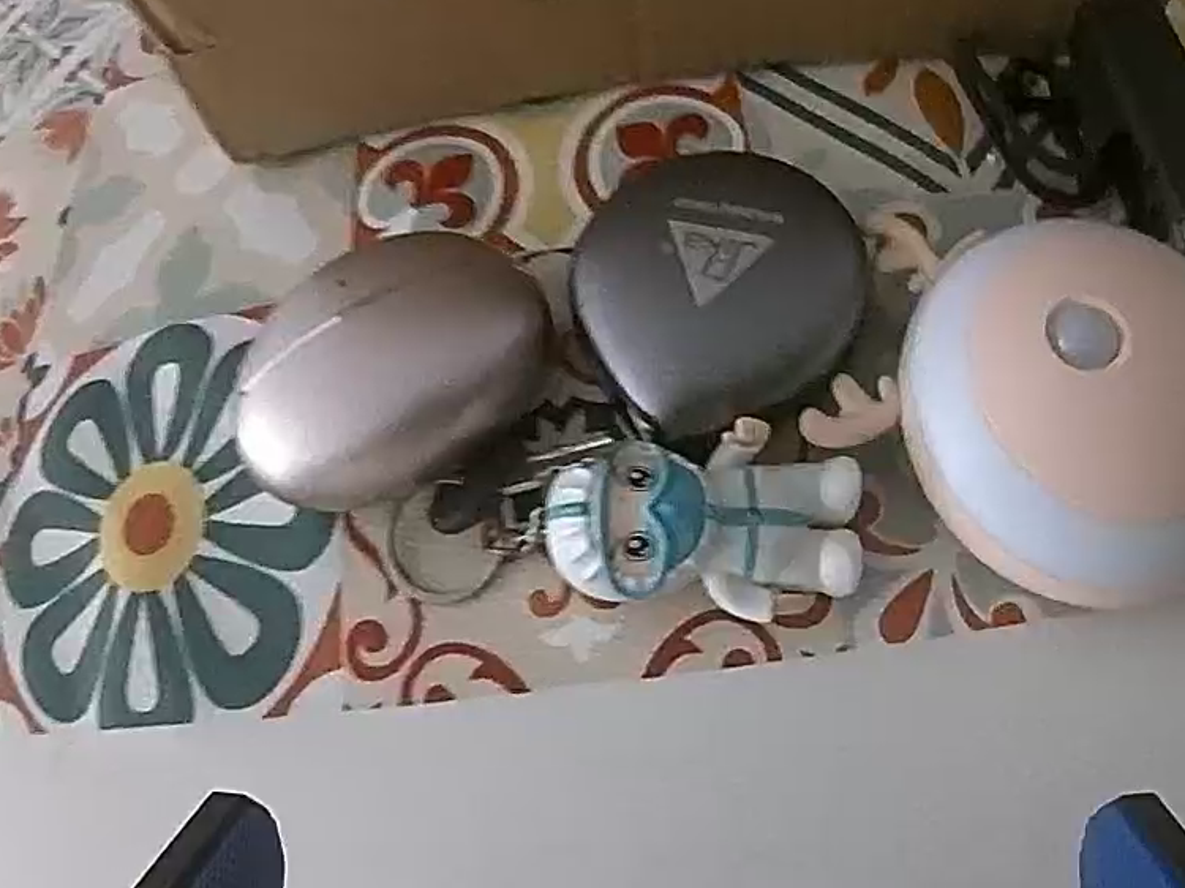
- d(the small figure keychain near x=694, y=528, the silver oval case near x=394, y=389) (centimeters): 5.8
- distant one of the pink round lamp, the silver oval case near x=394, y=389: silver oval case
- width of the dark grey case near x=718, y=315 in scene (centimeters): 5.2
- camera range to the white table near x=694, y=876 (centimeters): 15.5
